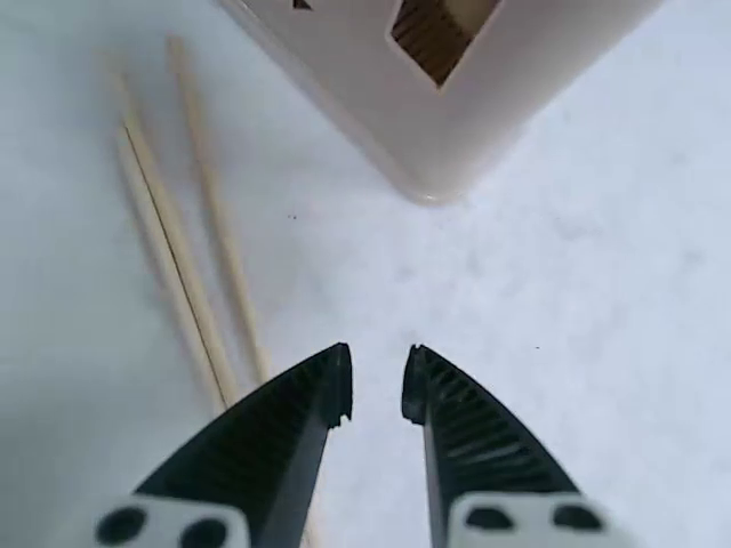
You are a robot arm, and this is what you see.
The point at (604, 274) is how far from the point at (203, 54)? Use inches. Roughly 7.3 inches.
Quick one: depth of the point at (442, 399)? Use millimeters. Roughly 112 millimeters.
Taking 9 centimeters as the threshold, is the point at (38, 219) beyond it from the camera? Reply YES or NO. YES.
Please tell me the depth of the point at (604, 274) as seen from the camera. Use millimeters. Roughly 219 millimeters from the viewpoint.
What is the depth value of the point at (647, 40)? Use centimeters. It's 25.1 centimeters away.
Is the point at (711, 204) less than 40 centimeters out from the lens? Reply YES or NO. YES.
